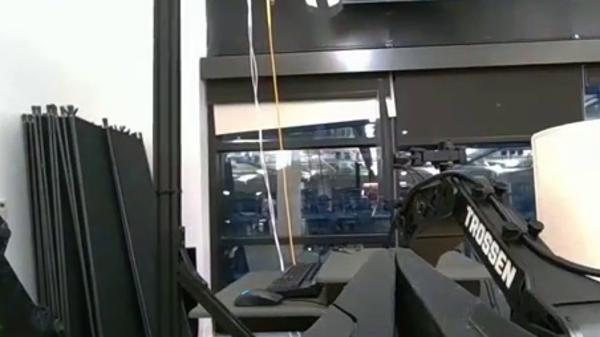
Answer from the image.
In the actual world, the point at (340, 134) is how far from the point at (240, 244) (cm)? Approximately 126.8 cm.
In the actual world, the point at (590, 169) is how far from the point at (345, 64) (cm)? Approximately 329.1 cm.
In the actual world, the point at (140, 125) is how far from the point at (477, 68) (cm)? Approximately 271.5 cm.
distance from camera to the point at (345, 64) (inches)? Approximately 142.7 in.
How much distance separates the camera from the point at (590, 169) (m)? Approximately 0.451 m.
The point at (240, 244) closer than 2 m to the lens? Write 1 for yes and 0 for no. 0
